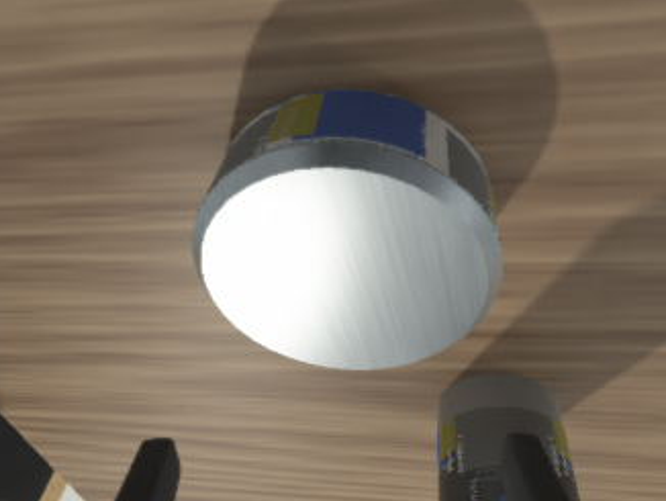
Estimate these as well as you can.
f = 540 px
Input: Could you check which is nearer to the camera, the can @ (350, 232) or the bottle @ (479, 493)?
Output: the can
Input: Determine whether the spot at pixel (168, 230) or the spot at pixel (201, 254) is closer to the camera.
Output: the spot at pixel (201, 254)
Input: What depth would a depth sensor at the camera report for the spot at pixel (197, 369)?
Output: 248 mm
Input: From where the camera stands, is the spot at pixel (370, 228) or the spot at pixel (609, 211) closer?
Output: the spot at pixel (370, 228)
